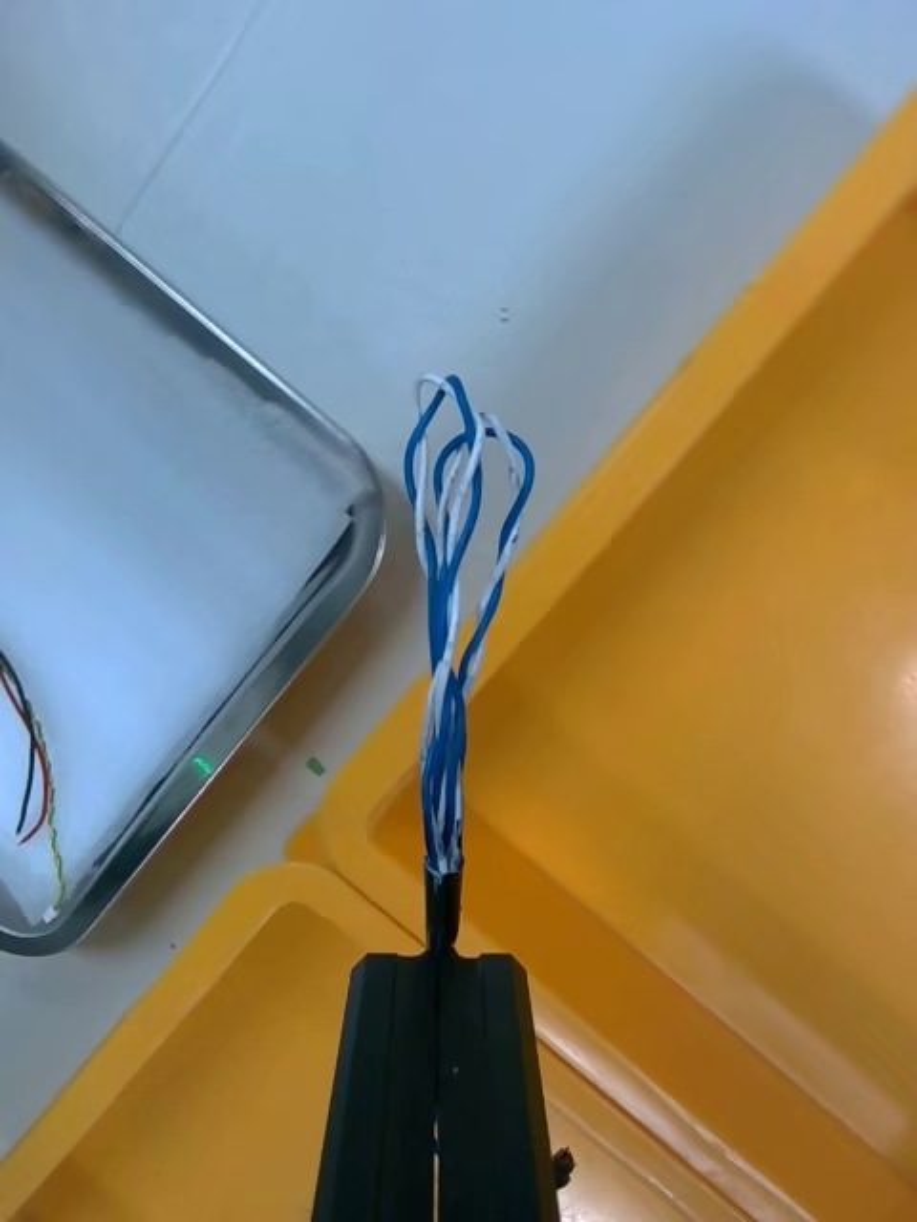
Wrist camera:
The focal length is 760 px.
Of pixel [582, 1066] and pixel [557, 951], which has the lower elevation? It's pixel [557, 951].
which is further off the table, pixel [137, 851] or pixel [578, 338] Pixel [137, 851] is higher.
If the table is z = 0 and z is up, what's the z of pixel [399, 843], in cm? It's 5.5 cm up.
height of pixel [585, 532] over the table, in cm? It's 5.7 cm up.
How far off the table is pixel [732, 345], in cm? Its height is 5.7 cm.
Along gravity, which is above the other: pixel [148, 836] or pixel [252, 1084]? Pixel [148, 836] is higher.
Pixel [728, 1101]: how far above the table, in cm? It's 4.6 cm up.
